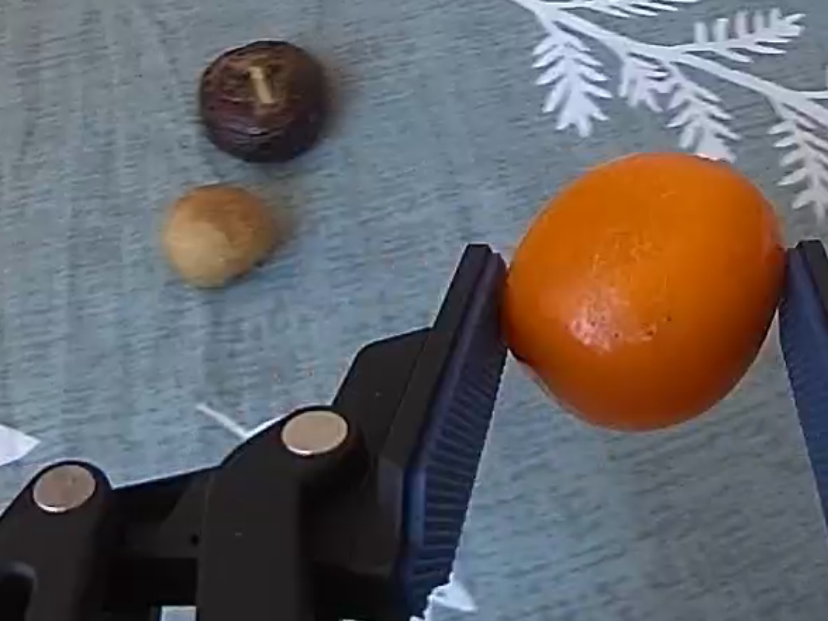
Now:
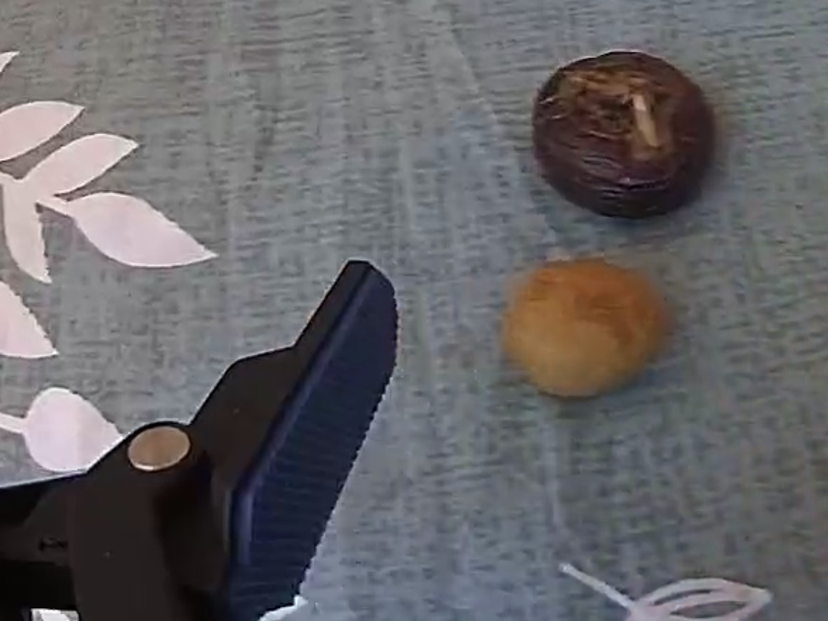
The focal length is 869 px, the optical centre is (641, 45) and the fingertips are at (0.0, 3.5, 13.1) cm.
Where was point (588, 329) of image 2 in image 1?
[203, 227]
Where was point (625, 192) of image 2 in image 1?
[253, 139]
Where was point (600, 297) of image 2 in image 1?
[211, 205]
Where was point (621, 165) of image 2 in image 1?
[248, 120]
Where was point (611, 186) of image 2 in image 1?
[243, 136]
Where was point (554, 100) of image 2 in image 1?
[208, 79]
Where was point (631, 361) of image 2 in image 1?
[239, 254]
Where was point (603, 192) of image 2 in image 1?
[239, 142]
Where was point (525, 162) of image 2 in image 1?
[200, 130]
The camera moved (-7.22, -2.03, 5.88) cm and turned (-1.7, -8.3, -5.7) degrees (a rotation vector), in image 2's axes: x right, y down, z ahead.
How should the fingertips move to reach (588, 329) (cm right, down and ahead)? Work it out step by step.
Same point in image 1: (203, 227)
Lens distortion: too large to triangulate
Depth by eye: about 14.5 cm
Right of the camera: about -0.9 cm
Down from the camera: about 4.9 cm
From the fingertips = (right, down, depth) - fingertips = (-0.9, 4.9, 14.5) - (0.0, 3.5, 13.1) = (-0.9, 1.4, 1.4) cm
Between the fingers? maybe
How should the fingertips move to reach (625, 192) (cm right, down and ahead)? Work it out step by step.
Same point in image 1: (253, 139)
Lens distortion: too large to triangulate
Depth by eye: about 17.4 cm
Right of the camera = (x - centre x) * depth / focal length = (625 - 641) * 17.4 / 869 = -0.3 cm
Down from the camera = (y - centre y) * depth / focal length = (192 - 45) * 17.4 / 869 = 2.9 cm
From the fingertips = (right, down, depth) - fingertips = (-0.3, 2.9, 17.4) - (0.0, 3.5, 13.1) = (-0.3, -0.6, 4.3) cm
Between the fingers? no
